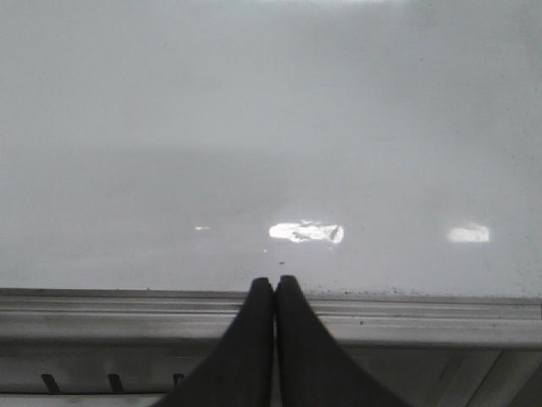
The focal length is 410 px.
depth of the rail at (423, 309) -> About 17.0 cm.
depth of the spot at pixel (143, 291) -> About 16.3 cm.
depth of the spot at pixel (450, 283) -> About 17.4 cm.
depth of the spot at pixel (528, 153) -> About 18.1 cm.
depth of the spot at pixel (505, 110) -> About 18.1 cm.
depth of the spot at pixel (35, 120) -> About 16.4 cm.
